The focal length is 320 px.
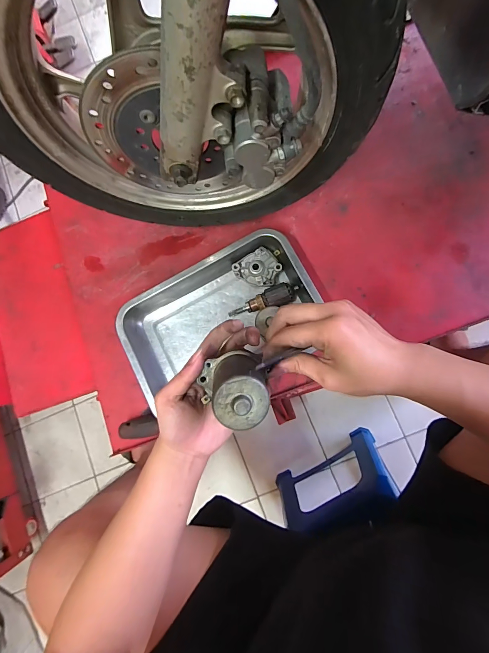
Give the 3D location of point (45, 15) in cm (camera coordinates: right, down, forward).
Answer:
(-61.3, -96.7, 96.4)

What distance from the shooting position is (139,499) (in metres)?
0.345

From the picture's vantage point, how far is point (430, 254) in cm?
49.6

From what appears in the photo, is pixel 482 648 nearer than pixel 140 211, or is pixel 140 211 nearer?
pixel 482 648

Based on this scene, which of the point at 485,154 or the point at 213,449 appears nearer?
the point at 213,449

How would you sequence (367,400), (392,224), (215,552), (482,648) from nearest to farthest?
(482,648) → (215,552) → (392,224) → (367,400)

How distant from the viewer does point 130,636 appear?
326 millimetres

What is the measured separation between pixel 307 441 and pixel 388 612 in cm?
59.7

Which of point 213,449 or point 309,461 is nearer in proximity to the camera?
point 213,449

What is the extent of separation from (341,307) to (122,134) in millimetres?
282

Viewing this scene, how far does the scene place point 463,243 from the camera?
1.602 feet

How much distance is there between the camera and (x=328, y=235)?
52.9cm

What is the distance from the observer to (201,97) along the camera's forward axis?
0.784ft

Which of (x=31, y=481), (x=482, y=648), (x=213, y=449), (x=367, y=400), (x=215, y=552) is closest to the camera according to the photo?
(x=482, y=648)

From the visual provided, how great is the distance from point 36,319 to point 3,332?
2.76 inches

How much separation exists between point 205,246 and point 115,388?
0.295 meters

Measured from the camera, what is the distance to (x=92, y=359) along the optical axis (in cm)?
59.5

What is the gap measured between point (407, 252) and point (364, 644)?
465 mm

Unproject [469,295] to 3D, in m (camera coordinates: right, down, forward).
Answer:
(0.361, -0.051, 0.488)

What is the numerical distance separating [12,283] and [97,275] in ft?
0.606

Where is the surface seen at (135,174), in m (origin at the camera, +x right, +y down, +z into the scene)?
(-0.131, -0.186, 0.384)

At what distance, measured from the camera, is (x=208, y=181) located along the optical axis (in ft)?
1.312

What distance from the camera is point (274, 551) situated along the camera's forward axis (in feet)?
1.481
